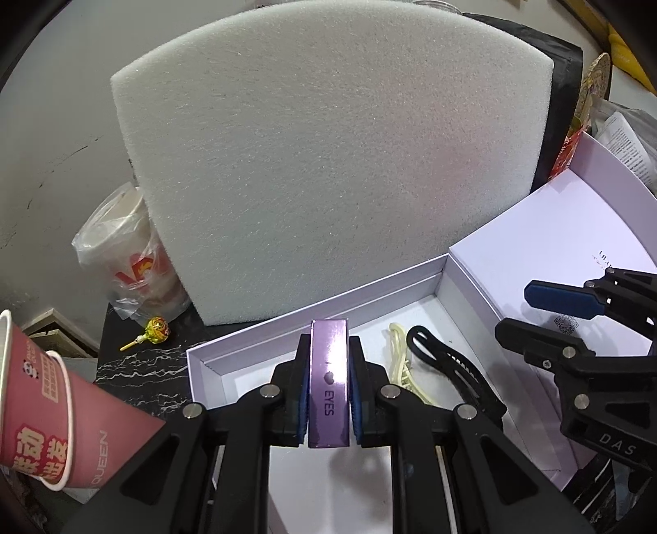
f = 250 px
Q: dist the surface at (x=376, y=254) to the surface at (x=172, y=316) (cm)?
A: about 22.2 centimetres
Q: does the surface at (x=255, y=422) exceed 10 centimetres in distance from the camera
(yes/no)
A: no
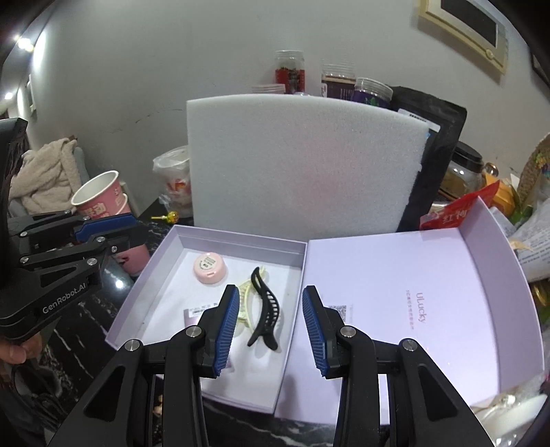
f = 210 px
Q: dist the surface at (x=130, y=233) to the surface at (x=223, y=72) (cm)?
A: about 44.9 centimetres
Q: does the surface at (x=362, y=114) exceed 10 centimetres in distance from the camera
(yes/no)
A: yes
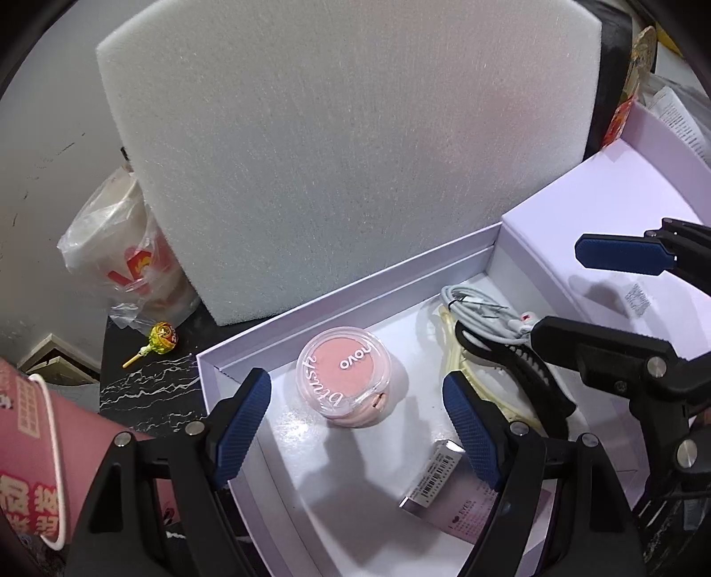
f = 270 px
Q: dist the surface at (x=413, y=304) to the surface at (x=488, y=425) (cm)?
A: about 12.9 centimetres
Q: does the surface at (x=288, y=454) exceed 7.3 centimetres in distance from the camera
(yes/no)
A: yes
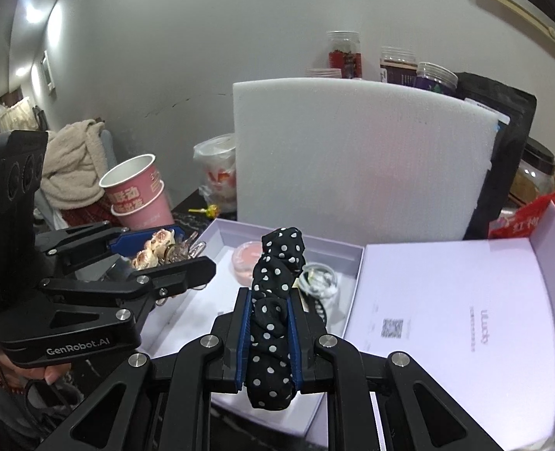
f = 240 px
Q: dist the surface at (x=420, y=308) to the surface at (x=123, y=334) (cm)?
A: about 22.2 centimetres
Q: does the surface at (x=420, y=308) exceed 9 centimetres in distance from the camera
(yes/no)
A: yes
